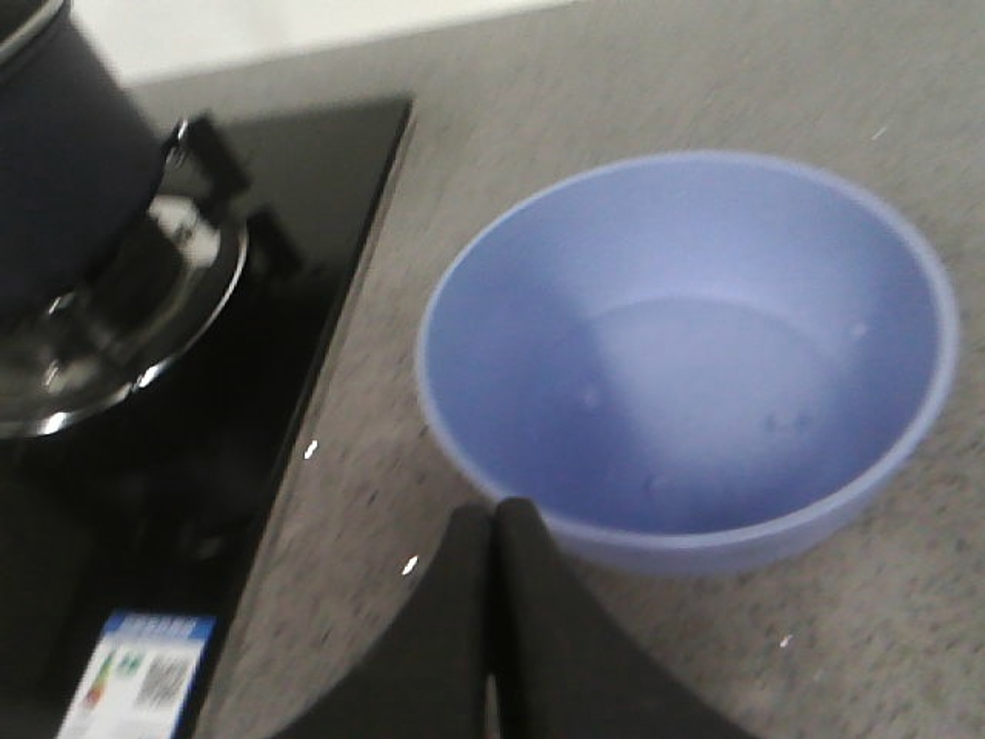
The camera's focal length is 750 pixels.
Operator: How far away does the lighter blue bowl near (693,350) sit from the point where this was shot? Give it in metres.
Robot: The lighter blue bowl near (693,350) sits about 0.280 metres away.
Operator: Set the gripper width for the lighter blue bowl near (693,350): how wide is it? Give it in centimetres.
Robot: Roughly 14.2 centimetres.
